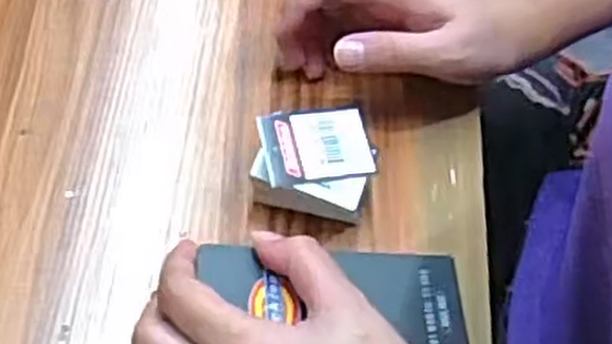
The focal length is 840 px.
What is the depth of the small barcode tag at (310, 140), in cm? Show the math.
Edges: (261, 146), (369, 139)
Real span ~ 5.0 cm
Span in the image = sqrt((369 - 261)**2 + (146 - 139)**2) = 108 px
Distance from the camera = focal length * real span / span in the image = 840 * 5.0 / 108 = 38.9 cm
